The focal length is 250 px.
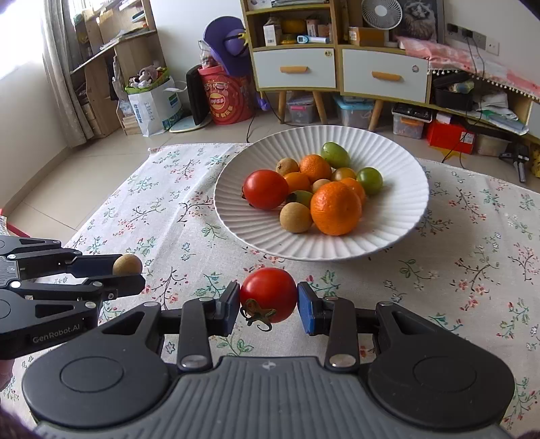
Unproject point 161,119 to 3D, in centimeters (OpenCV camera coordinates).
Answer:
(-66.0, -67.7, 134.9)

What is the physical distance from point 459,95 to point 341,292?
1045 mm

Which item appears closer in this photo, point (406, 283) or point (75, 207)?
point (406, 283)

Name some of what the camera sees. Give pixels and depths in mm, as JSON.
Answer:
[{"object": "tomato", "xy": [268, 294], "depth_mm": 127}, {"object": "plate", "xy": [398, 216], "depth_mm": 189}]

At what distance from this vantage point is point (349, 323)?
0.248 ft

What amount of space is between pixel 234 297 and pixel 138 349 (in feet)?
0.22

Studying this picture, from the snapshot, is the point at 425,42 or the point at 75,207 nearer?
the point at 425,42

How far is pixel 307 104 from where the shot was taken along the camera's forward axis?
3.500ft

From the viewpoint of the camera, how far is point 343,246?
17.9 cm

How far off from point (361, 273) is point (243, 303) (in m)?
0.11

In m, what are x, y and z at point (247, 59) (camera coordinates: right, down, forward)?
(-0.100, -0.837, 1.031)

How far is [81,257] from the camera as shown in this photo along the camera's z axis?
15.6 centimetres

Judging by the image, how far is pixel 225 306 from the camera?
10.3cm

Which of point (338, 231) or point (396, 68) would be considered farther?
point (396, 68)

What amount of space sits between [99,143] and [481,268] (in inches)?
88.81

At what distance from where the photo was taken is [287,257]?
0.563 feet

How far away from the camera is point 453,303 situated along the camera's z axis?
16.2 cm

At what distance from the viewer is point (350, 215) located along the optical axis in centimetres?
18.4
